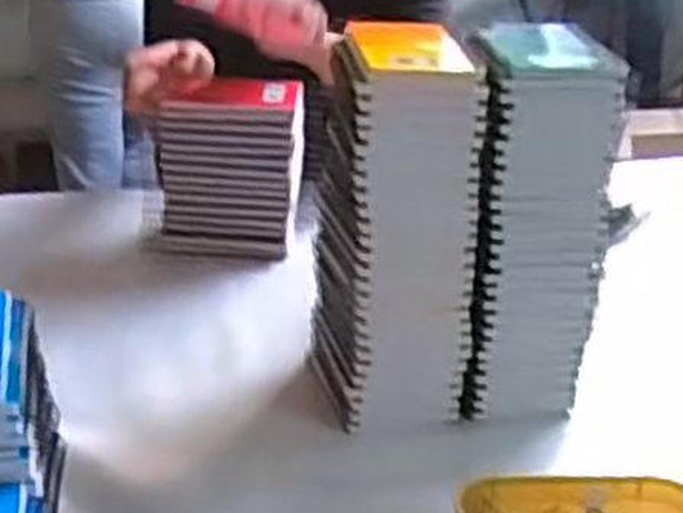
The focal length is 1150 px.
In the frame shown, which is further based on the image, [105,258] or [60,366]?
[105,258]

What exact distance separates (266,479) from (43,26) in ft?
6.436

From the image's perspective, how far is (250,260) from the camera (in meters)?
1.208

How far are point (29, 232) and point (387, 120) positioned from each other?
0.557 m

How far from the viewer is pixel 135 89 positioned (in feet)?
3.923

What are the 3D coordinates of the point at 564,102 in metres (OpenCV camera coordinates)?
(0.156, -0.107, 0.855)

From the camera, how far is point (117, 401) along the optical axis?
3.090 ft

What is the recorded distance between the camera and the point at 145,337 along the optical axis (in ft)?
3.432

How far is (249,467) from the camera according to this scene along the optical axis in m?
0.854

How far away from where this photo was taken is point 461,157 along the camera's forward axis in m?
0.847

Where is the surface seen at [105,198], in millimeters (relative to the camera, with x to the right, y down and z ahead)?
(-260, -62, 1254)

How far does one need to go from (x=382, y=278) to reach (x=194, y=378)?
21.5cm

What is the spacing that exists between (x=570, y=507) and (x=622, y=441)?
0.203 metres

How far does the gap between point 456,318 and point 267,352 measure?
211 millimetres

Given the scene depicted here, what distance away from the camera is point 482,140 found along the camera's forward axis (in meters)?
0.849

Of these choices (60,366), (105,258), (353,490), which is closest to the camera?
(353,490)

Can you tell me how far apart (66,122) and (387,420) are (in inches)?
73.32

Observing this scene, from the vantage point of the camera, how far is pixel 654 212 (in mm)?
1389

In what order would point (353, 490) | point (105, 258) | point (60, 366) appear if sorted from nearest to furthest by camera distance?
point (353, 490)
point (60, 366)
point (105, 258)

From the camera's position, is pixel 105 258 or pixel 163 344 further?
pixel 105 258

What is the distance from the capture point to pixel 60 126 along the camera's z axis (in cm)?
259.9

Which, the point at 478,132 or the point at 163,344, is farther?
the point at 163,344

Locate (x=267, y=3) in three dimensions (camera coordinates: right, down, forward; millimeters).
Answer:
(-77, -251, 1186)
